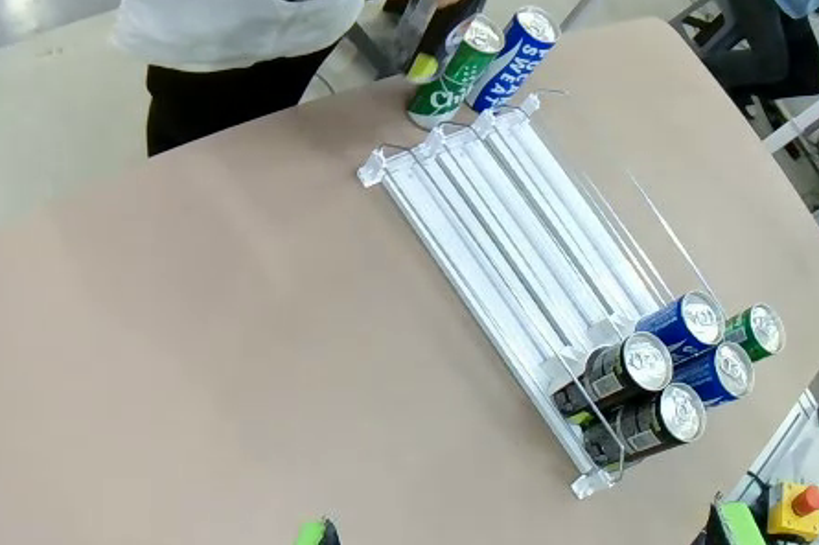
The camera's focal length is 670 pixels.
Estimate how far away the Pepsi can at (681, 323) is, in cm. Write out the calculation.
True size ≈ 4.9 cm
Opposite edges: (670, 304), (698, 352)
Size in pixels = √((698 - 670)² + (352 - 304)²) = 56 px
Depth = focal length × true size / size in pixels = 670 × 4.9 / 56 = 58.6 cm
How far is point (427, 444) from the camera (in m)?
0.564
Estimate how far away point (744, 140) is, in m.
0.987
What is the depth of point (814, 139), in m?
2.950
